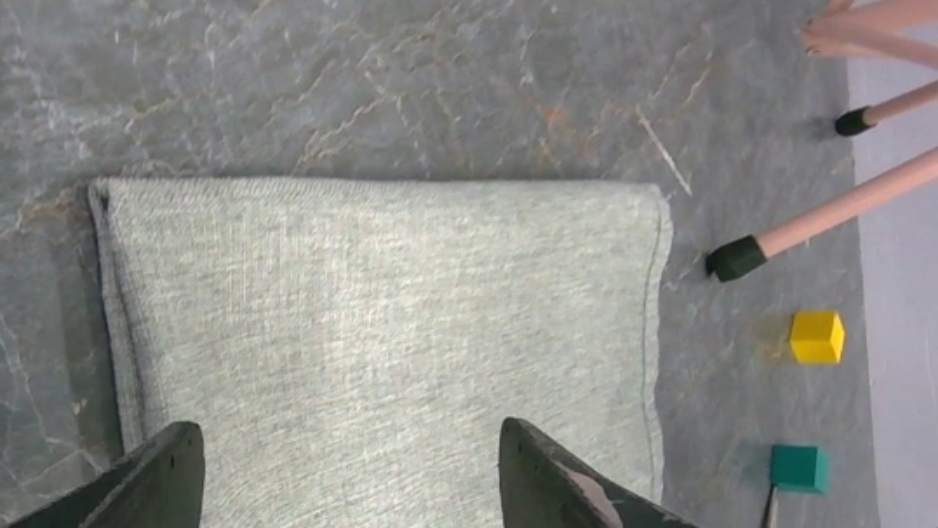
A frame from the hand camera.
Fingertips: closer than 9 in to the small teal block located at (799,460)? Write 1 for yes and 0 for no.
0
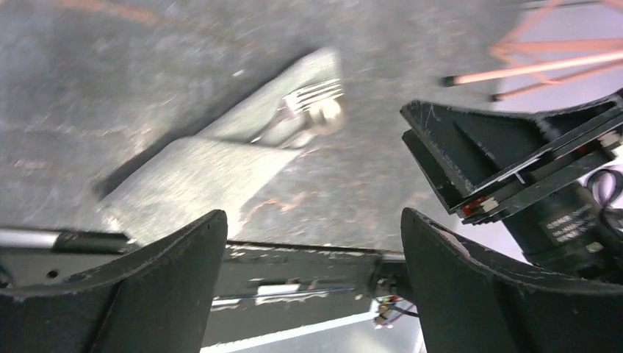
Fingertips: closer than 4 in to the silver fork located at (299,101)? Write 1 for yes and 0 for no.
0
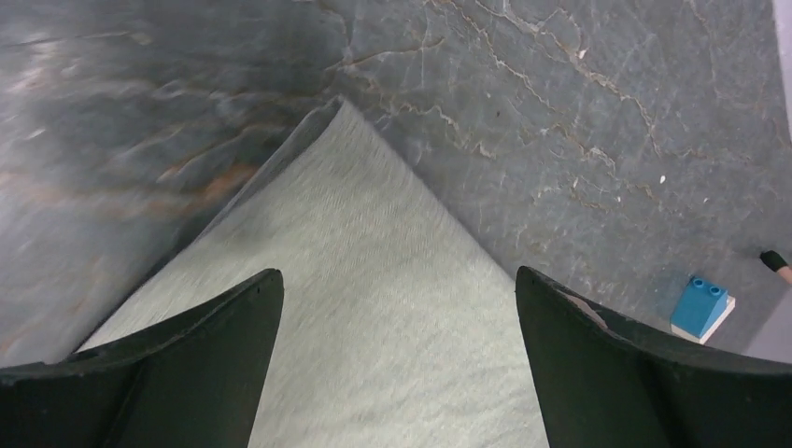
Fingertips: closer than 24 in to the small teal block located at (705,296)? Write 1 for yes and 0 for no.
1
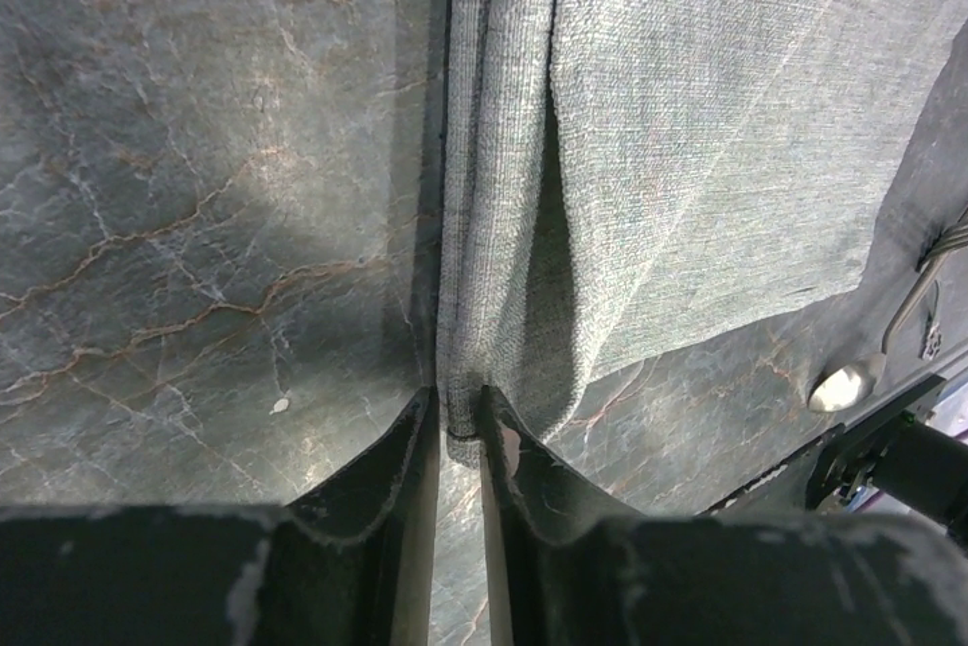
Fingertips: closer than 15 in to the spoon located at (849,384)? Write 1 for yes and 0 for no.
1
